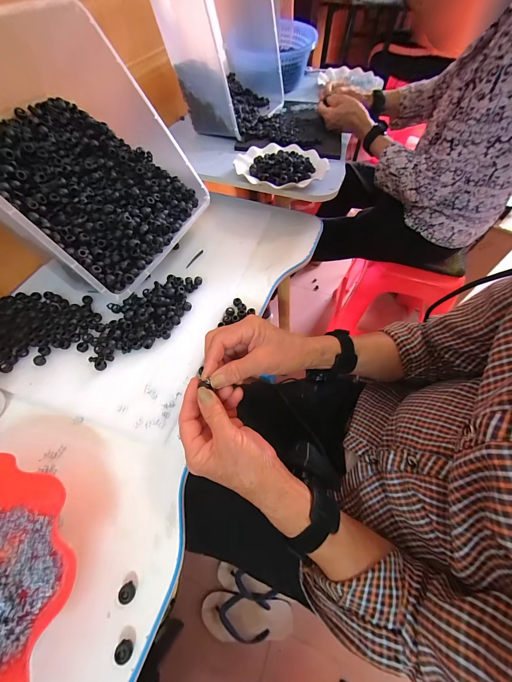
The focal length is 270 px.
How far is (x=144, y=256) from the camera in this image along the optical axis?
1.370 ft

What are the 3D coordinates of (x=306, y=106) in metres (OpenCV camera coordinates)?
(0.143, -0.667, 0.756)

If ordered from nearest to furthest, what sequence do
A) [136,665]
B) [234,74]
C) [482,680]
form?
[482,680]
[136,665]
[234,74]

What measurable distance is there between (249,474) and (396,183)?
68.6cm

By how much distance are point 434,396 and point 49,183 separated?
625mm

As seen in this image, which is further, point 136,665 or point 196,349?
point 196,349

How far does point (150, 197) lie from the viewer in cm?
47.0

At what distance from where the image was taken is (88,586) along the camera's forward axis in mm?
271

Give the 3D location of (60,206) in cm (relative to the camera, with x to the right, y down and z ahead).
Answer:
(-30.2, -20.8, 41.2)

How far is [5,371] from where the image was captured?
39.0 cm

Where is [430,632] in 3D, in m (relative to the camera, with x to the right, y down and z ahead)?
(0.143, 0.240, 0.219)

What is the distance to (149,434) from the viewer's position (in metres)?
0.344

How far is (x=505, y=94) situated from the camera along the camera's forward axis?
43.2 centimetres

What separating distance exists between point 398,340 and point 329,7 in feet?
5.543

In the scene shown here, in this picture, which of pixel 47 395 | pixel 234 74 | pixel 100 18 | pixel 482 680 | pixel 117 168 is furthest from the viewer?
pixel 234 74

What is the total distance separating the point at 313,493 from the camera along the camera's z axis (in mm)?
284

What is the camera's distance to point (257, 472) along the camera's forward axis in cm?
25.4

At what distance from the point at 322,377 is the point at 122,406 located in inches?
10.86

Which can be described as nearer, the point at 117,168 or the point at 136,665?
the point at 136,665

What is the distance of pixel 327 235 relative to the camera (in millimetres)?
750

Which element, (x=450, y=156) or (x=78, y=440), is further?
(x=450, y=156)

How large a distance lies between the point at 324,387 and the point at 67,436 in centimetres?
35.1

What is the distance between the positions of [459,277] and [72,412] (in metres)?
0.940
